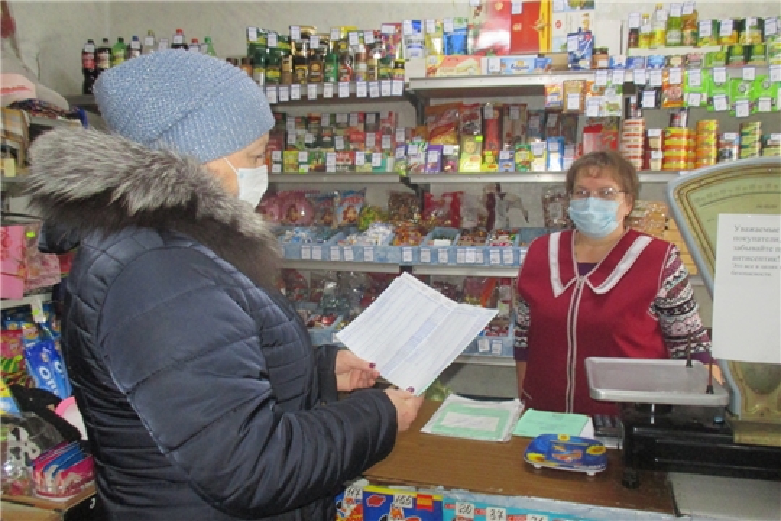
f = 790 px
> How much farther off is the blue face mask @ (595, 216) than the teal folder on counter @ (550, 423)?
It's 0.49 m farther away.
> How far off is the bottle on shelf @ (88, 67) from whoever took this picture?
Somewhere near 3.21 m.
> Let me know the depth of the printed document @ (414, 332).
Close to 1.40 m.
